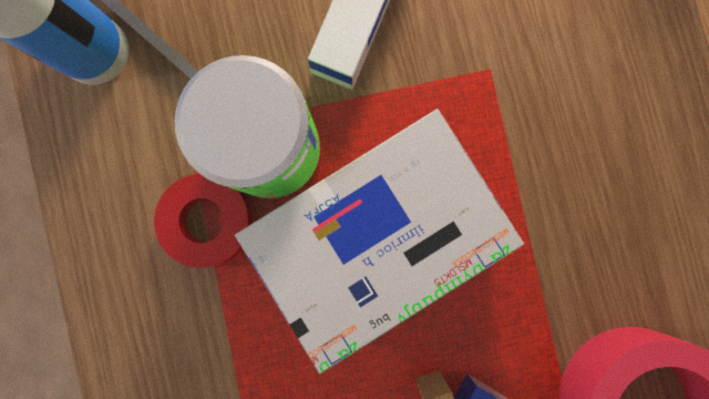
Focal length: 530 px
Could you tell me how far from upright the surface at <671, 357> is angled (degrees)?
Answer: 90°
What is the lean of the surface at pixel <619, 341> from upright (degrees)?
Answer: 0°
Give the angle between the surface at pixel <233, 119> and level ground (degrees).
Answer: 0°
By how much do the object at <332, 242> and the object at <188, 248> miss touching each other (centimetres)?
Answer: 0.6 cm
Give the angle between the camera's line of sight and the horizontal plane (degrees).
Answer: 87°
